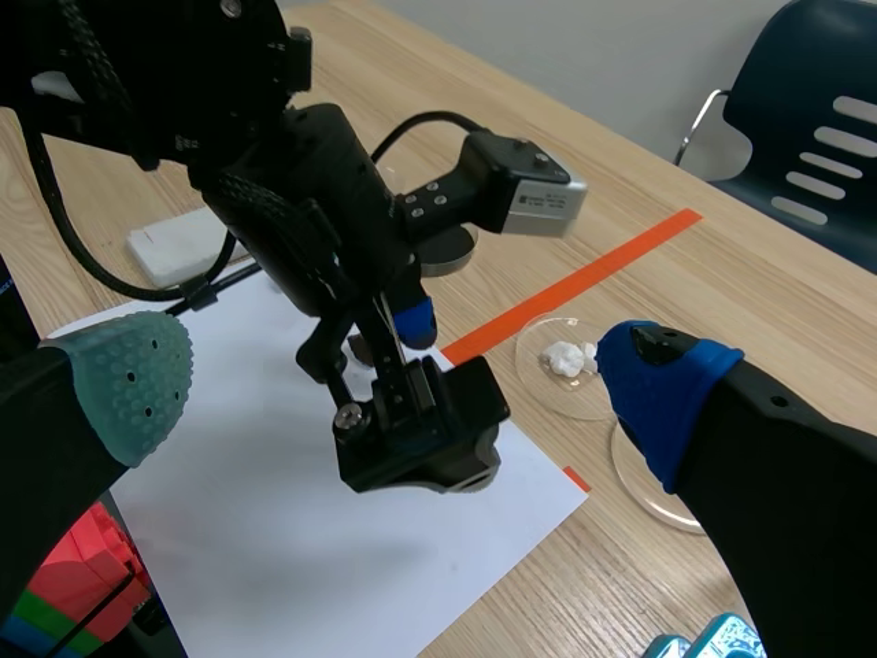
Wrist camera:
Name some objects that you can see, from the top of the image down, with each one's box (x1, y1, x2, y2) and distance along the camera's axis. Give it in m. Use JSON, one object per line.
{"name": "dark blue plastic chair", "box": [676, 0, 877, 273], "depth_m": 0.946}
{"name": "orange tape strip", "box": [443, 208, 702, 365], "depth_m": 0.410}
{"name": "white paper sheet", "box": [112, 274, 586, 658], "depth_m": 0.285}
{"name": "clear petri dish", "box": [515, 317, 614, 421], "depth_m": 0.368}
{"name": "blue patterned object", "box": [596, 321, 744, 494], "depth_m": 0.098}
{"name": "white cotton ball", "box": [541, 341, 585, 378], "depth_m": 0.373}
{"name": "white cotton ball", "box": [581, 343, 597, 374], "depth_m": 0.379}
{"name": "clear petri dish", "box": [611, 424, 703, 535], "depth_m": 0.328}
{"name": "red plastic object", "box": [29, 503, 149, 642], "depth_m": 0.235}

